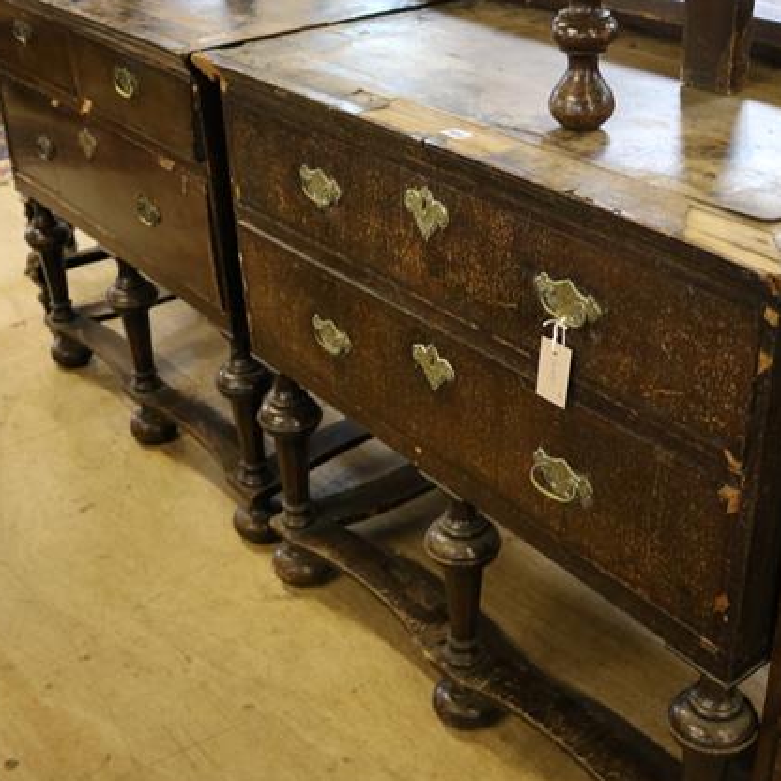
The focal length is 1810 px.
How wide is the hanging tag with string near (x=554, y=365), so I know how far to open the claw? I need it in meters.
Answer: 0.038 meters
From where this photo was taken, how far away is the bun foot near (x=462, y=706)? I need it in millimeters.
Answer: 2649 millimeters
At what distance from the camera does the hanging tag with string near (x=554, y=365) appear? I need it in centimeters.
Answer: 214.1 centimeters
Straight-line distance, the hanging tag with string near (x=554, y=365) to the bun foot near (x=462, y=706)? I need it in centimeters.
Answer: 71.5 centimeters
